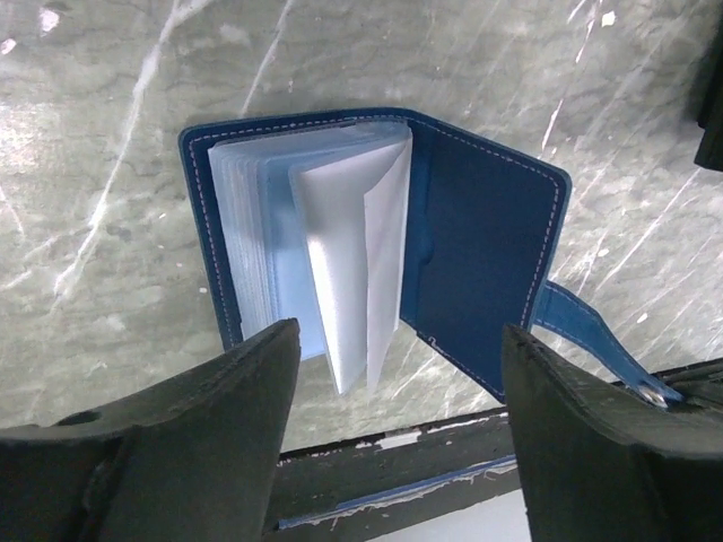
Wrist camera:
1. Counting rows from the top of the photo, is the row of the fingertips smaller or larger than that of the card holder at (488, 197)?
The row number is larger for the fingertips.
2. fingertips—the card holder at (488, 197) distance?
The straight-line distance between the gripper tips and the card holder at (488, 197) is 5.7 centimetres.
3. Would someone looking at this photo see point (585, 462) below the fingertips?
Yes.
